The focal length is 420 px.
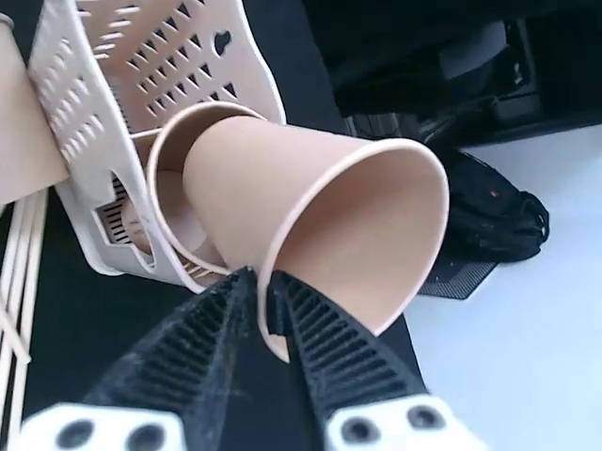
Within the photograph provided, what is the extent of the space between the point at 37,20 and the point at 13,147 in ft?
0.383

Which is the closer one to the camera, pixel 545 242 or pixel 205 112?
pixel 205 112

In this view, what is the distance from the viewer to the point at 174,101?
0.275 metres

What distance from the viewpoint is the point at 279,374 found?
37.8 centimetres

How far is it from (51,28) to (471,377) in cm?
89.2

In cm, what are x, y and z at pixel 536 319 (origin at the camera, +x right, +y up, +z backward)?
(46.9, -19.6, -88.9)

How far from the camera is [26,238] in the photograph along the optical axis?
0.866 feet

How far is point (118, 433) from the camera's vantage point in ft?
0.238

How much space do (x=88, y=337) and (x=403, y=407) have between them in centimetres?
26.9

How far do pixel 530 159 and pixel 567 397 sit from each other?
2.527 ft

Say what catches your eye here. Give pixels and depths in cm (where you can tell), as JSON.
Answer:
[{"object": "basket", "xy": [141, 57], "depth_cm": 27.3}, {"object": "paper cup", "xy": [310, 198]}]

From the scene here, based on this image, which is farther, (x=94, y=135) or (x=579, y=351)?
(x=579, y=351)

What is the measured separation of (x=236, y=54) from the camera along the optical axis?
0.218m

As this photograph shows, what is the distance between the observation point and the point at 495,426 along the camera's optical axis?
76.8cm

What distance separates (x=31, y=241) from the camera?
26.5cm

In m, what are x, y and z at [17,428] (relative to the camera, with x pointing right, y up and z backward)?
(-0.180, -0.125, -0.257)

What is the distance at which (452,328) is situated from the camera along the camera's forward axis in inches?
37.81
